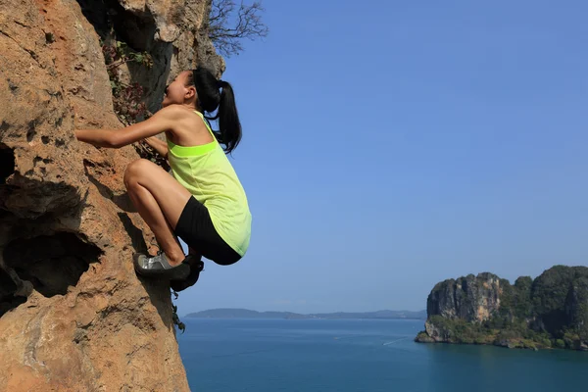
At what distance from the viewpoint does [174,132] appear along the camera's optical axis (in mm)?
3521

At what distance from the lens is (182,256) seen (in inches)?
134

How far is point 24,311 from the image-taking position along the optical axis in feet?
9.21

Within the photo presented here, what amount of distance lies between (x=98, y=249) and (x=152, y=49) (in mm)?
3444

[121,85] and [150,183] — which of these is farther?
[121,85]

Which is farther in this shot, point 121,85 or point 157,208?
point 121,85

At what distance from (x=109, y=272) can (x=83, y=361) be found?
0.50 metres

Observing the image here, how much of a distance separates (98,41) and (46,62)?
1.77 meters

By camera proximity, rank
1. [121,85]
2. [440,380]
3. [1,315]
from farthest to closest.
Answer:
[440,380] → [121,85] → [1,315]

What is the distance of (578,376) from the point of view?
69312 mm

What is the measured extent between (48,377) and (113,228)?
95 centimetres

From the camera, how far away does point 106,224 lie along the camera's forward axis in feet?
10.6

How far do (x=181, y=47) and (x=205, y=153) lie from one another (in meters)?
3.62

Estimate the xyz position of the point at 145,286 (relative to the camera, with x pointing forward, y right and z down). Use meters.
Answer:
(3.39, -0.91, 0.56)

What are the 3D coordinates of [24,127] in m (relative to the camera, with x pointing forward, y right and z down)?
(2.50, -1.23, -0.31)

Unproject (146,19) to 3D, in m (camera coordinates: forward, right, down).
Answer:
(5.56, -1.49, -1.79)

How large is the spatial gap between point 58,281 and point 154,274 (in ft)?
1.78

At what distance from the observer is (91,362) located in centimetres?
294

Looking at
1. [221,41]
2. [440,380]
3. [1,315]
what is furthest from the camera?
[440,380]

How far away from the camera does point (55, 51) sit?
12.9 feet

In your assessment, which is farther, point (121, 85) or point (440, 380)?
point (440, 380)

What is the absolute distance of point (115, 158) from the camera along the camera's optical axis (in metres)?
3.89

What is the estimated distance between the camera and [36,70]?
271 centimetres
